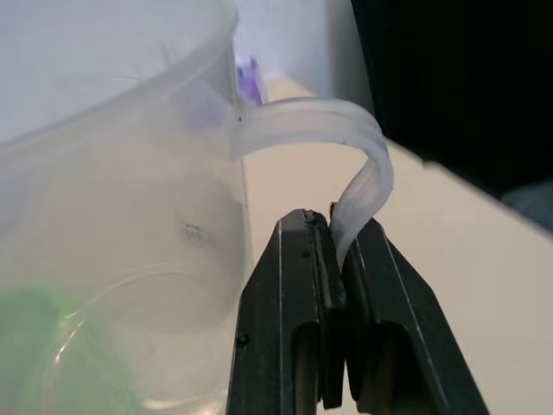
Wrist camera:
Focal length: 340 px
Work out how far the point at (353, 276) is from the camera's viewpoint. 6.3 cm
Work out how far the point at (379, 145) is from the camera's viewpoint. 6.4 cm
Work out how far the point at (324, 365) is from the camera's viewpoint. 6.1 cm
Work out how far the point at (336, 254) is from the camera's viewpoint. 6.8 cm
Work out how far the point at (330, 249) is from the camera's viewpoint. 6.8 cm
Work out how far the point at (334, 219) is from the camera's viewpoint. 7.4 cm
